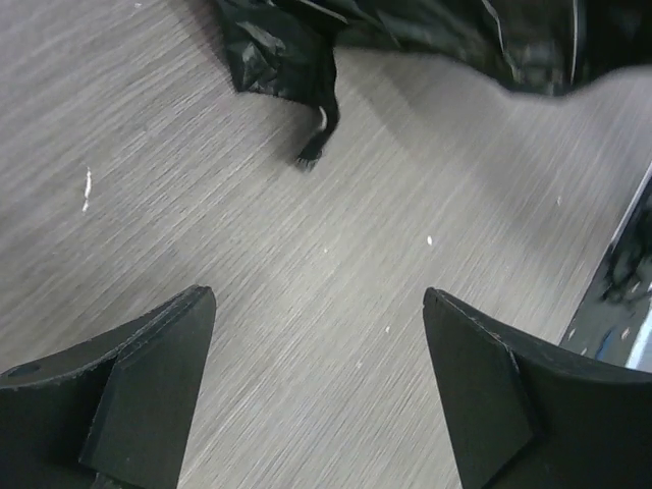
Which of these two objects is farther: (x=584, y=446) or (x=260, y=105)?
(x=260, y=105)

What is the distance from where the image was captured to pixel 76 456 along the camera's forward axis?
0.07m

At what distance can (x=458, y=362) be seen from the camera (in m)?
0.11

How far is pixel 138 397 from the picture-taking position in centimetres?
8.8

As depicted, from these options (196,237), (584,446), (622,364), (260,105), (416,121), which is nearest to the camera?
(584,446)

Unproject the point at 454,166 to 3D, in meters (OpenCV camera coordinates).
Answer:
(0.110, -0.069, 0.344)

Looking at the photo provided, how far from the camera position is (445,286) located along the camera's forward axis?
1.081 feet

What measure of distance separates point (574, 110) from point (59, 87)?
0.48 meters

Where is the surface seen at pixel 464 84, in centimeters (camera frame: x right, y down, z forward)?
(12.3, -14.6, 35.6)

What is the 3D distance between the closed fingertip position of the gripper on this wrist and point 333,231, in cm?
13.7

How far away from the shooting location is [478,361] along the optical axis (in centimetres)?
9.9

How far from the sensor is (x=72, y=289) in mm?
207

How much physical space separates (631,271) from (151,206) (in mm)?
507

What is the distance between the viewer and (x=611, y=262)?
44.9 cm

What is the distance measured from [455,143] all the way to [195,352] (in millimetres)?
295

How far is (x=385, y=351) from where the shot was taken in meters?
0.30

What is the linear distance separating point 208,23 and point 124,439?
24.9 centimetres

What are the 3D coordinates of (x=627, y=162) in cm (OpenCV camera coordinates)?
(36.7, -10.3, 48.4)

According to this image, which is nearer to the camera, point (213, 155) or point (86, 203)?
point (86, 203)

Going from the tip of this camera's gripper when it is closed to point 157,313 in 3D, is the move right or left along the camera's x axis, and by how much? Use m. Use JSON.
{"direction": "left", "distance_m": 0.045}

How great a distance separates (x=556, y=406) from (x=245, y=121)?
0.24m

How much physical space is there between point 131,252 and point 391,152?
19.8 cm

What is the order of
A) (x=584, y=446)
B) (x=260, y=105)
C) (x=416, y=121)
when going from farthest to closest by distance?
1. (x=416, y=121)
2. (x=260, y=105)
3. (x=584, y=446)

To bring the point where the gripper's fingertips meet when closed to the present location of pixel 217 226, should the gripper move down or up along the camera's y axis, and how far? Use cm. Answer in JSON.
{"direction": "up", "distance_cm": 3.0}

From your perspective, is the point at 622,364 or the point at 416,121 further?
the point at 622,364

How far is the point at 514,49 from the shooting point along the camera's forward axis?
0.808 ft

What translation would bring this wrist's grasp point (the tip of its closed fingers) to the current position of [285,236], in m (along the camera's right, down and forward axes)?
(-0.024, -0.025, 0.117)
